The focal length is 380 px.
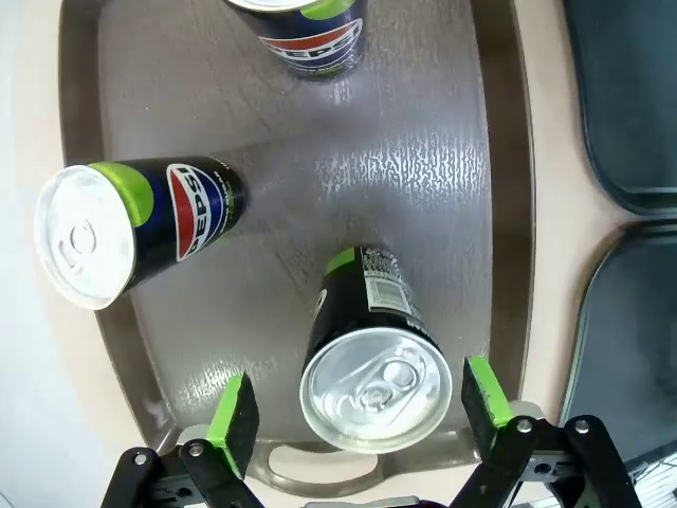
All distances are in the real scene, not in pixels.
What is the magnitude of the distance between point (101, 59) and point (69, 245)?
17.4 cm

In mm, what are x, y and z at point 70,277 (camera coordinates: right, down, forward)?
(-101, 7, 119)

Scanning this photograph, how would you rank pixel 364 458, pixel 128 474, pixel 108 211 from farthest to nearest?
1. pixel 364 458
2. pixel 108 211
3. pixel 128 474

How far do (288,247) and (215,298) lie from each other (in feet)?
0.208

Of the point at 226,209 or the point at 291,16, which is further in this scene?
the point at 226,209

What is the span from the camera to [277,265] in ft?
0.780

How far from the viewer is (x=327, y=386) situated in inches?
4.82

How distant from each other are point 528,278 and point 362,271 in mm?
105

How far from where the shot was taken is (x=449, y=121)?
0.208 m

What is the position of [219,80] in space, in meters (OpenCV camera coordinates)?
(-0.072, -0.108, 0.208)

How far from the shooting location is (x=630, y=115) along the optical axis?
195mm

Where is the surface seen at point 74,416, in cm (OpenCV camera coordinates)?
(-27.2, 16.2, 30.5)

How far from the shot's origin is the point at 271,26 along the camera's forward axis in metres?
0.109

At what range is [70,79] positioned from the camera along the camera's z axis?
0.192m

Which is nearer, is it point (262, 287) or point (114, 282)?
point (114, 282)

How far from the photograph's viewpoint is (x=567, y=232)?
223 millimetres

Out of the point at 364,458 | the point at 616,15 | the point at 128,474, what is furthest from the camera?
the point at 364,458

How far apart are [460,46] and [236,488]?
0.236 metres

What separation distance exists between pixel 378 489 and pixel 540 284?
0.220m

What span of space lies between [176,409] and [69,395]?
0.439 feet

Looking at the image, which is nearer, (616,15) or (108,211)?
(108,211)

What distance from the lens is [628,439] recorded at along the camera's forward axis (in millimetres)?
271

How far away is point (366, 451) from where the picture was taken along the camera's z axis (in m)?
0.128
